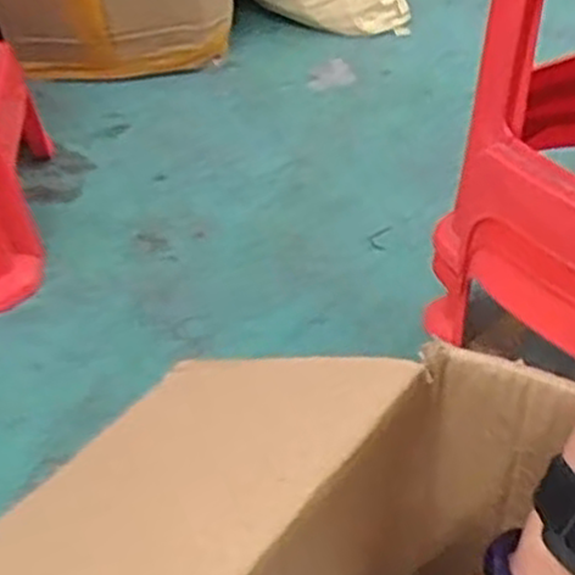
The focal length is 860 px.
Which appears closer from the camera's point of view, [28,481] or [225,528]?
[225,528]

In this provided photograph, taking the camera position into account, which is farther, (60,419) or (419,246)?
(419,246)

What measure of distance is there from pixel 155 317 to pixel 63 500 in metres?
0.510

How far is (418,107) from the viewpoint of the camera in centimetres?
126.0

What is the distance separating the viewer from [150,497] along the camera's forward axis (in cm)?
41.3

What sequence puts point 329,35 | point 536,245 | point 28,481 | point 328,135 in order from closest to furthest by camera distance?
point 536,245 → point 28,481 → point 328,135 → point 329,35

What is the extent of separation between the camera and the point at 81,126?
1.288 metres

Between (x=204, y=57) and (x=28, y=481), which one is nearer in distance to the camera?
(x=28, y=481)

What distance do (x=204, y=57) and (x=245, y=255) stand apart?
1.740ft

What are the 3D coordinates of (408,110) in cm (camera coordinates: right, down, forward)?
(18.2, -26.4, 125.5)

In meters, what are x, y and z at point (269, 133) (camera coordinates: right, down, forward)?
(-0.021, -0.214, 1.195)

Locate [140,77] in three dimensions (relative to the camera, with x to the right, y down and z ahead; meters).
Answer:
(-0.226, -0.333, 1.394)

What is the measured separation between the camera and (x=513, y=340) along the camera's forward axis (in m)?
0.847

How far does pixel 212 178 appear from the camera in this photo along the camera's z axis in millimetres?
1140

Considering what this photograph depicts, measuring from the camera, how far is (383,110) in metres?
1.254

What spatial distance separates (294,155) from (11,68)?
1.167 feet

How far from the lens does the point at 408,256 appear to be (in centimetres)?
96.8

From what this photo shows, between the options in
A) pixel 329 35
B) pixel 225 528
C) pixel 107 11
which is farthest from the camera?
pixel 329 35

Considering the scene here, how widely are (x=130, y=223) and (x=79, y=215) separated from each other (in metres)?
0.065

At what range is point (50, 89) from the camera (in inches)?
55.19

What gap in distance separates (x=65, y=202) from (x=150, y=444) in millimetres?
736

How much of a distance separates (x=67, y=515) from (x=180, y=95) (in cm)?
103.1

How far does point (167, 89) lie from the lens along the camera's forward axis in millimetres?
1371
